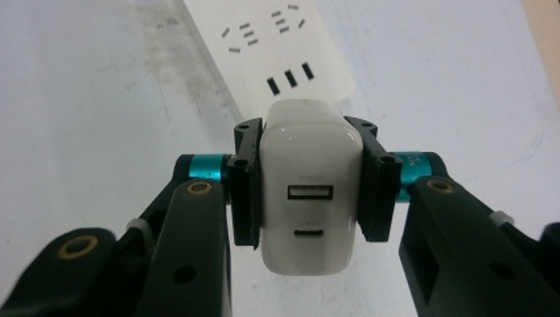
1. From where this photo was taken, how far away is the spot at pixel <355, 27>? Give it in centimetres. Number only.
25.0
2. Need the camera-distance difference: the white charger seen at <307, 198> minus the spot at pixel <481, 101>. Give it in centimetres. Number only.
-17.6
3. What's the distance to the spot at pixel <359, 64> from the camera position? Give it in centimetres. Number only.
24.6
